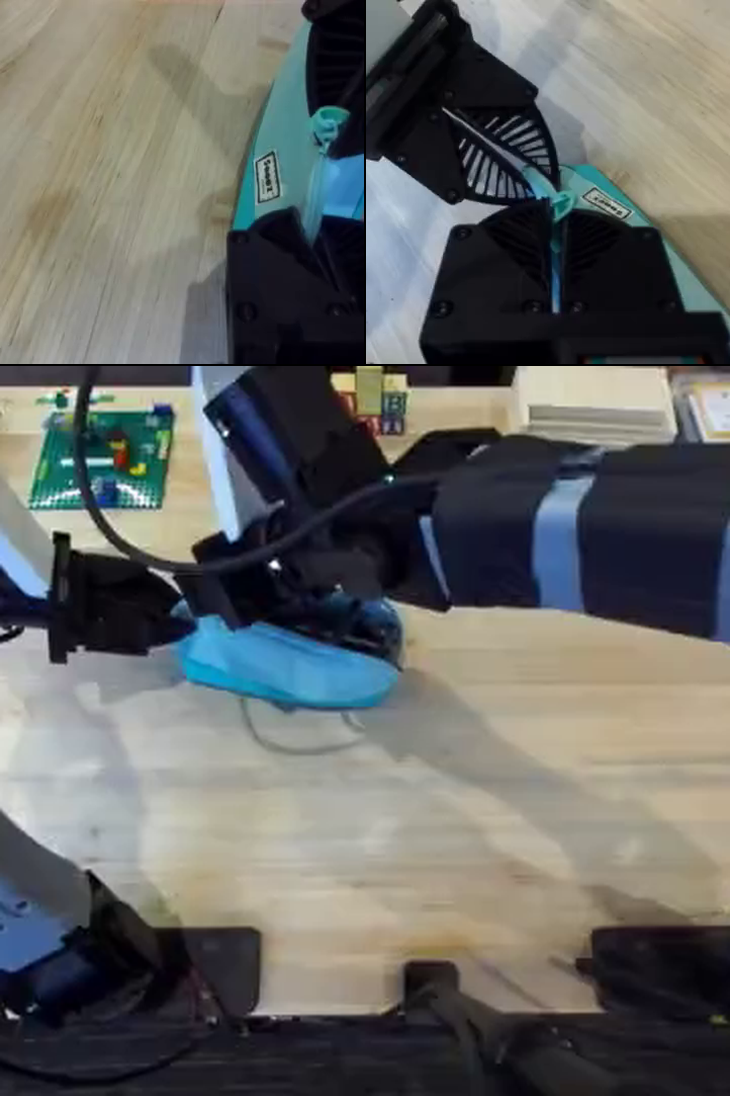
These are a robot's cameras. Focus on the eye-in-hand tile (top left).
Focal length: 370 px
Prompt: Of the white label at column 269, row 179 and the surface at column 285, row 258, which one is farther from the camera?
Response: white label at column 269, row 179

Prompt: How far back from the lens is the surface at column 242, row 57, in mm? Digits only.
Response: 340

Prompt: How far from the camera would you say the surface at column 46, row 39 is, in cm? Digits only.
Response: 32.8

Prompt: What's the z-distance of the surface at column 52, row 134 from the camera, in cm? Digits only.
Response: 28.1

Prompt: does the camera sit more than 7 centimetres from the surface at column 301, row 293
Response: Yes

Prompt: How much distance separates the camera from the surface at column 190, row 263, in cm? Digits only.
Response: 24.1

